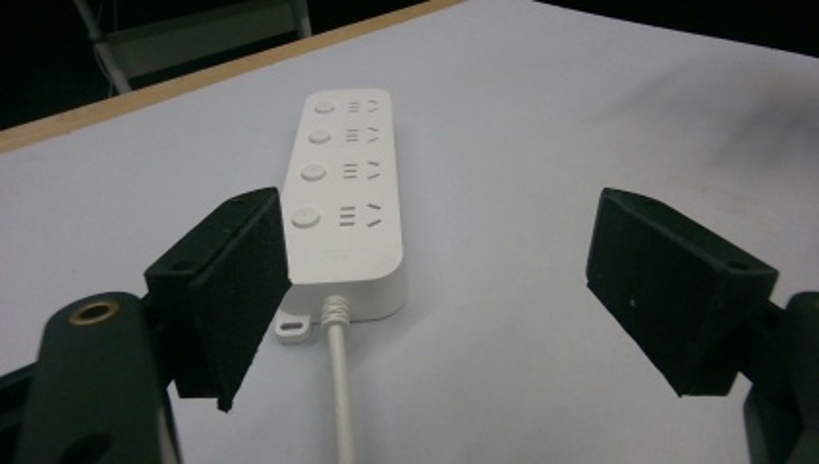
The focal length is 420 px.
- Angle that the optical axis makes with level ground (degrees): 43
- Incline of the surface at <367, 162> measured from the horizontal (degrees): 1
